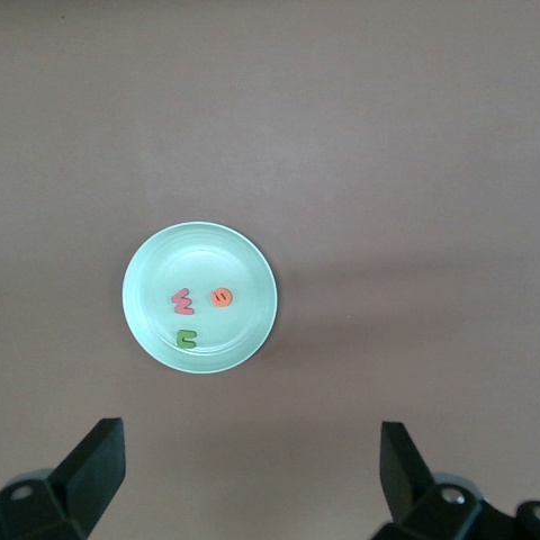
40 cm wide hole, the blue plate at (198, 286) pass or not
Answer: yes
